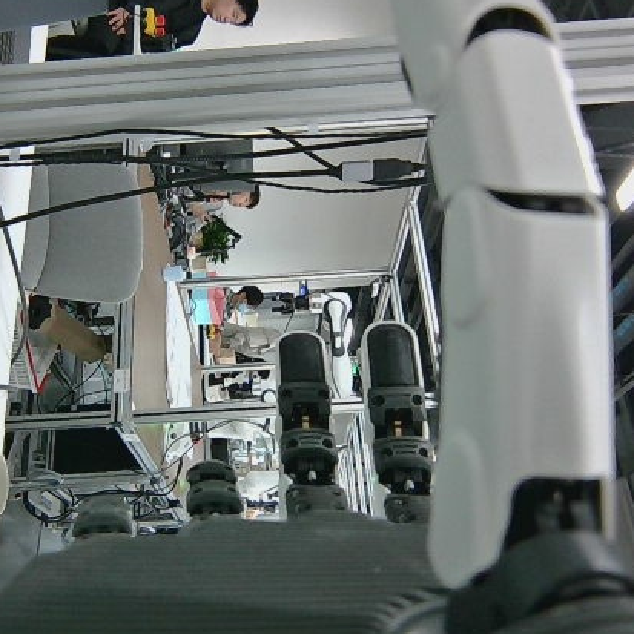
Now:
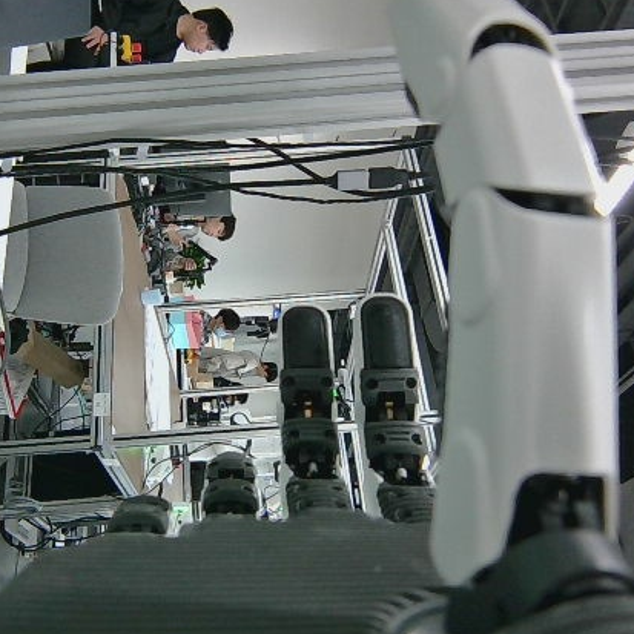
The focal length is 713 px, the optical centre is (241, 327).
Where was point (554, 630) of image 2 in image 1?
on the gripper
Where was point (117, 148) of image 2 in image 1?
[123, 138]
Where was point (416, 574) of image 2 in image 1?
on the gripper
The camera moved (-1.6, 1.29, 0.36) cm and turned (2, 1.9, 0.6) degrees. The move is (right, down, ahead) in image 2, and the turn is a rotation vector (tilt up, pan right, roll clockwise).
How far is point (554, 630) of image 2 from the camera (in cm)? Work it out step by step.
Match in image 1: it moves with the camera, so can't triangulate
Depth ~ 7.3 cm
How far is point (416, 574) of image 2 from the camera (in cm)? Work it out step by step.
Match in image 1: it moves with the camera, so can't triangulate
Depth ~ 9.9 cm
